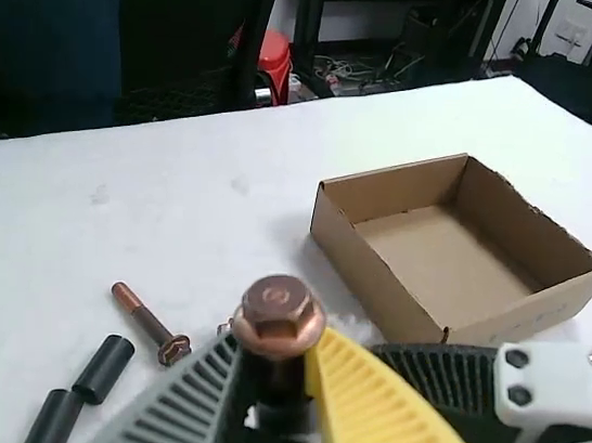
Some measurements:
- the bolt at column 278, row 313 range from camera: 100 millimetres
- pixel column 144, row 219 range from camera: 369 millimetres
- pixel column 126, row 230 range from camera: 359 millimetres
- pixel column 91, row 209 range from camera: 371 millimetres
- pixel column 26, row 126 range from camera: 458 millimetres
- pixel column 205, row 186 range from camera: 408 millimetres
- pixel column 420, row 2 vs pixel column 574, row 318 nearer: pixel column 574, row 318
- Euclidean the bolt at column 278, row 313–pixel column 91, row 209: 311 millimetres
